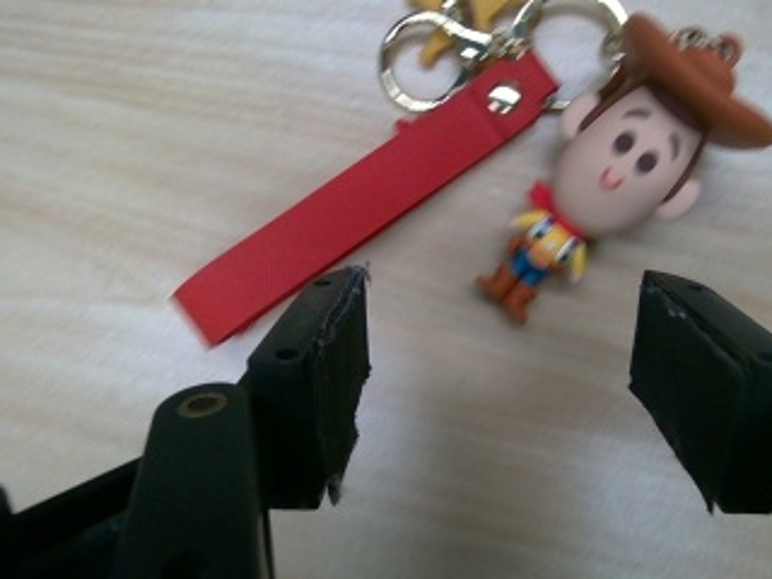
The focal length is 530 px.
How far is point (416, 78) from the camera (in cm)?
13.5
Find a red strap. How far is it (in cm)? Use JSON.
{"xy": [445, 141], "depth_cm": 12.9}
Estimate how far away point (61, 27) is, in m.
0.139
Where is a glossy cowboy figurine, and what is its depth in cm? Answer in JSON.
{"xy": [667, 109], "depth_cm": 10.8}
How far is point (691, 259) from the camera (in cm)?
13.4
